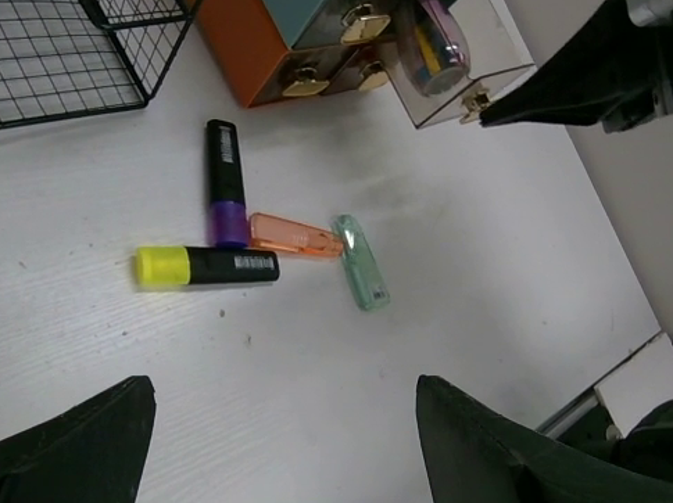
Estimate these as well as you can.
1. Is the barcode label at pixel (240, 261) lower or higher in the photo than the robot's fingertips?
The barcode label at pixel (240, 261) is higher in the photo.
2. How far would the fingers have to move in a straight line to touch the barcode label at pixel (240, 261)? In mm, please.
The gap is 254 millimeters.
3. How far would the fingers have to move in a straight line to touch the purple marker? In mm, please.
The gap is 307 millimeters.
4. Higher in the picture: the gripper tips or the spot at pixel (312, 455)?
In the picture, the gripper tips appear higher than the spot at pixel (312, 455).
